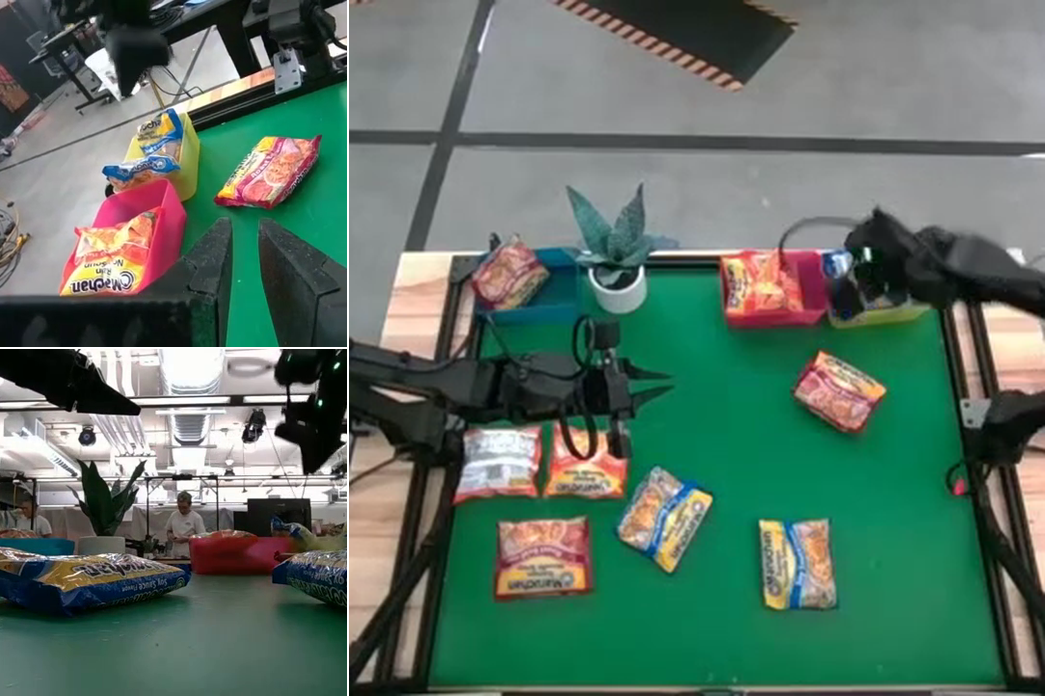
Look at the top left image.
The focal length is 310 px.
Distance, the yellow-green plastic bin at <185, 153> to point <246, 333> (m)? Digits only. 0.29
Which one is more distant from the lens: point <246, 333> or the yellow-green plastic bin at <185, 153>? yellow-green plastic bin at <185, 153>
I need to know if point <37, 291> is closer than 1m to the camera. no
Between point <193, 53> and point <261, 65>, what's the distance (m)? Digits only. 3.02
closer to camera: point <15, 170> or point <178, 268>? point <178, 268>
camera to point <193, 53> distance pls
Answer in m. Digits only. 3.81
